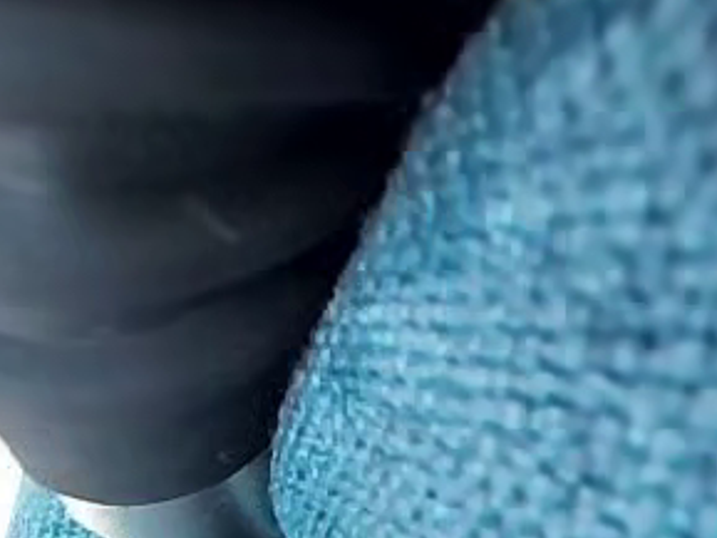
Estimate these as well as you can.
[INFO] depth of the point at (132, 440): 7 cm.
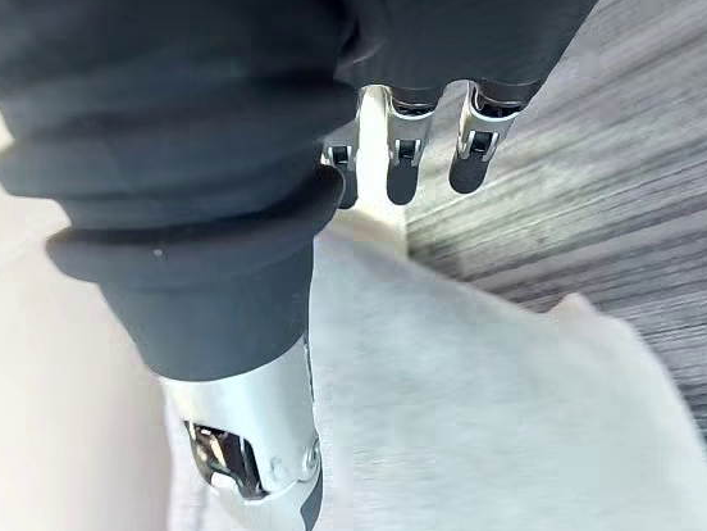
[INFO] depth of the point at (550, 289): 38 cm.
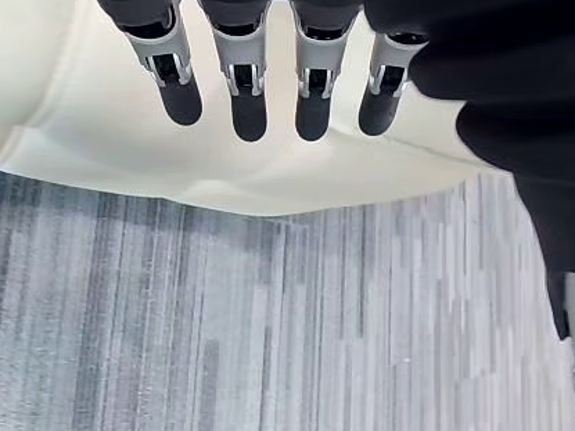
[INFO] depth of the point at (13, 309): 55 cm.
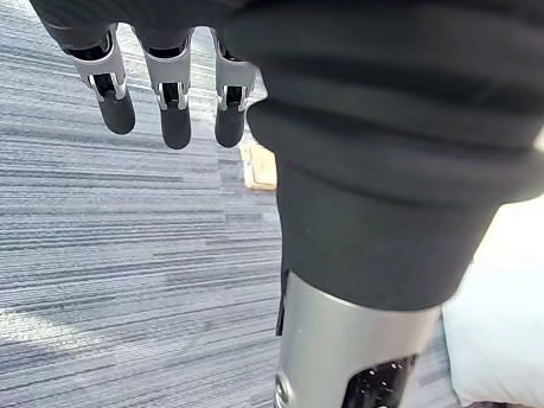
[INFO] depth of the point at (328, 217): 6 cm.
